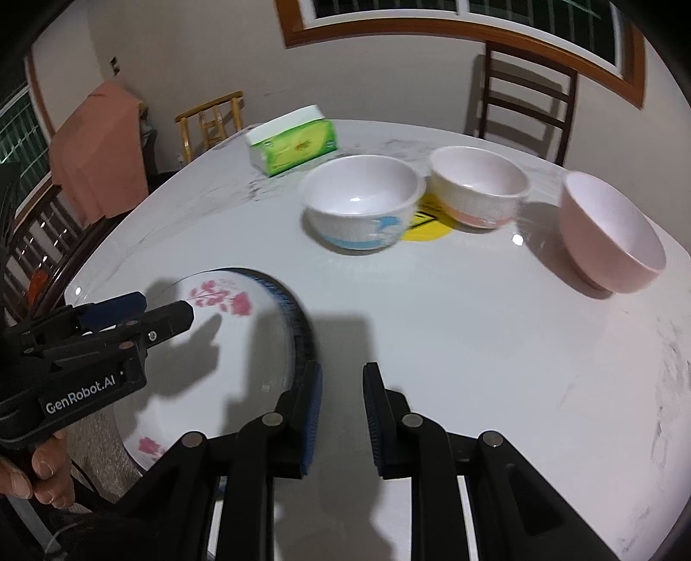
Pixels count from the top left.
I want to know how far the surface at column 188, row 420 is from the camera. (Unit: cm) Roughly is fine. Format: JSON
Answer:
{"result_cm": 17}
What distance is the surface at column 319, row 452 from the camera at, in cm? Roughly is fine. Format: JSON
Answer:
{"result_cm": 16}
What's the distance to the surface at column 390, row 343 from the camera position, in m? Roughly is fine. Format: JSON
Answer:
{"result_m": 0.20}
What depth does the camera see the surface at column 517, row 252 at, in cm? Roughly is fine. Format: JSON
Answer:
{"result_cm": 23}
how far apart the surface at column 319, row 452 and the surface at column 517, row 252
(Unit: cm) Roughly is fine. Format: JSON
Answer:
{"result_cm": 26}
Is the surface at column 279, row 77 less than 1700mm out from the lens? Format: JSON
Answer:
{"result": true}
